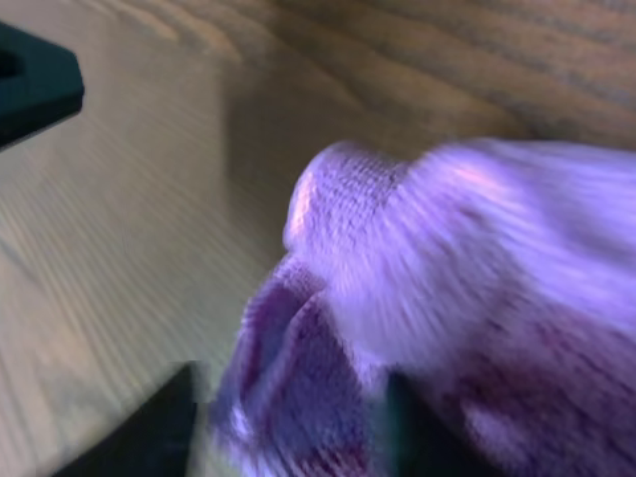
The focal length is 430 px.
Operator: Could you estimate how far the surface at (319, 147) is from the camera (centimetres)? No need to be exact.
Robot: about 18 cm
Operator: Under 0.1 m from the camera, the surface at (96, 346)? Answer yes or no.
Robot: no
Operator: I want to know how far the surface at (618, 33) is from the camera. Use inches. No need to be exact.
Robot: about 5 in
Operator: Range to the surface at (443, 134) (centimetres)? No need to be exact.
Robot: about 15 cm
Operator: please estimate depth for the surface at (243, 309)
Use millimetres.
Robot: about 185 mm
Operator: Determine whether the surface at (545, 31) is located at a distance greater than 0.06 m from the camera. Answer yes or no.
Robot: yes
